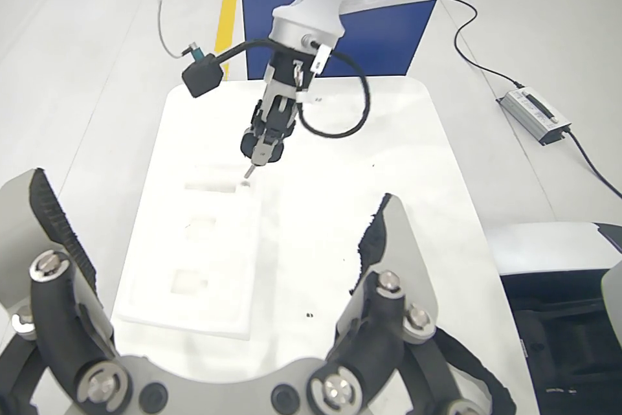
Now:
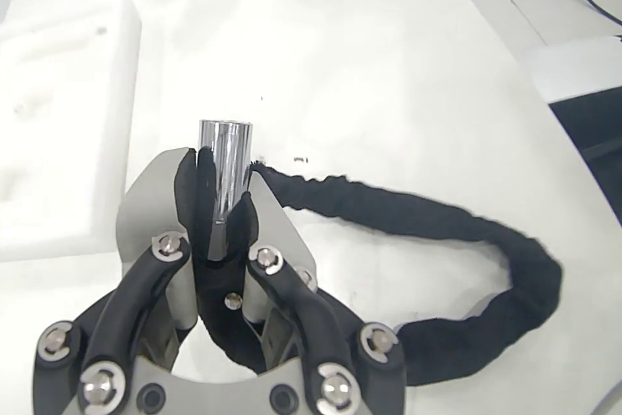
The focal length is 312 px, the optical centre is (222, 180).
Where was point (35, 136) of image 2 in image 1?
[202, 252]
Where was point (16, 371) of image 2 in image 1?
hidden
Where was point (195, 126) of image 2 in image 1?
[299, 267]
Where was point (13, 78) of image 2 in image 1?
[181, 199]
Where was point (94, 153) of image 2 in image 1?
[245, 278]
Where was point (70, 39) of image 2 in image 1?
[221, 181]
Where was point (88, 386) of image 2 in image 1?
on the gripper
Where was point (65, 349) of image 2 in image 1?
on the gripper
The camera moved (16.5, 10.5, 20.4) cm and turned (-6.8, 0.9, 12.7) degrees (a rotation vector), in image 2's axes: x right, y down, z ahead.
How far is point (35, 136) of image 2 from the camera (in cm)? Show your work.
Same point in image 1: (202, 252)
Lens distortion: small
Without the rotation = (202, 252) rotated by (6.8, -0.9, -12.7) degrees = (210, 217)
Shift in x = 210 - 35 = 175 px
Pixels from centre = 210 - 222 = -12 px
Depth = (focal length * move right - pixels from centre * move ahead) / shift = (312 * 16.5 - (-12) * 20.4) / 175 = (5148 - (-244.8)) / 175 = 5392.8 / 175 = 30.8 cm
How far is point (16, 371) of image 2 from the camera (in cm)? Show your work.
Same point in image 1: hidden, so can't triangulate
Depth by eye ≈ 24.0 cm
